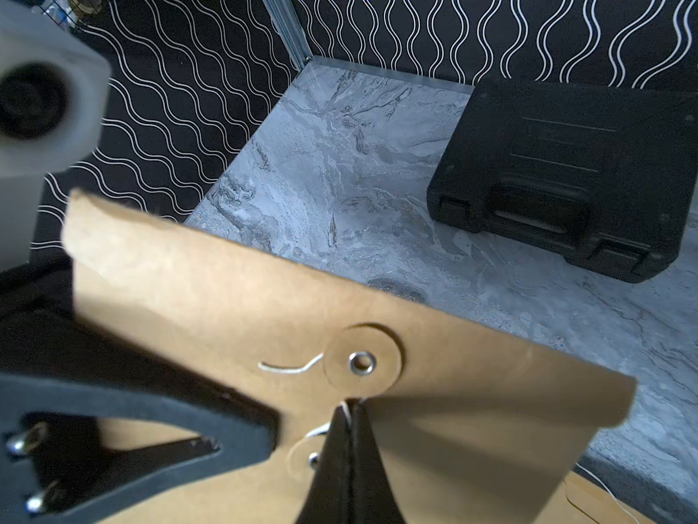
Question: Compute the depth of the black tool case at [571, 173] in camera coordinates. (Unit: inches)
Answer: About 12.0 in.

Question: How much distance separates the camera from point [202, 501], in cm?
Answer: About 11.2 cm.

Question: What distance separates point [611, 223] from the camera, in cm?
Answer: About 27.4 cm.

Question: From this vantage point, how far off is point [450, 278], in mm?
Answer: About 369 mm.

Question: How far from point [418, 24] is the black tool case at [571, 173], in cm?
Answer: About 34.6 cm.

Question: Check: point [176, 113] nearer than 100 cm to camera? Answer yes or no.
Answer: Yes.

